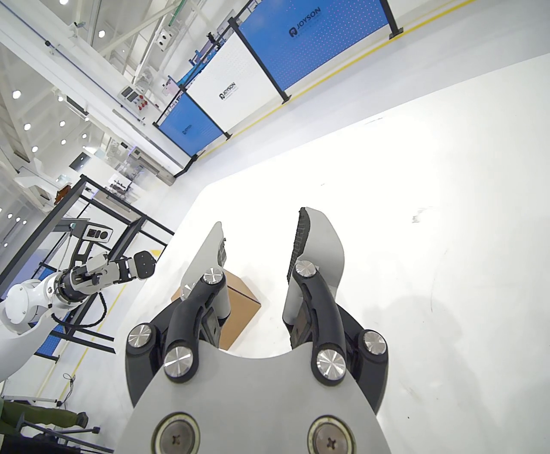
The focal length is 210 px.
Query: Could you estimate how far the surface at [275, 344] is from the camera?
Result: 9.7in
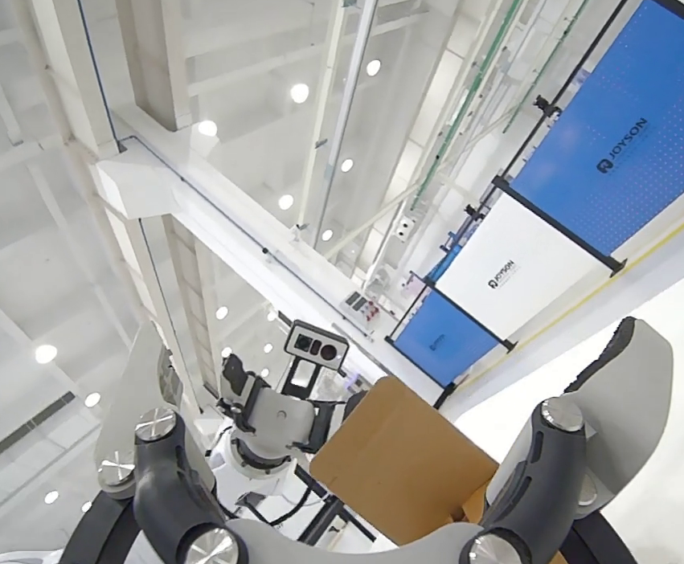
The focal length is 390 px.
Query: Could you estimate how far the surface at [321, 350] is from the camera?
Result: 16.1in
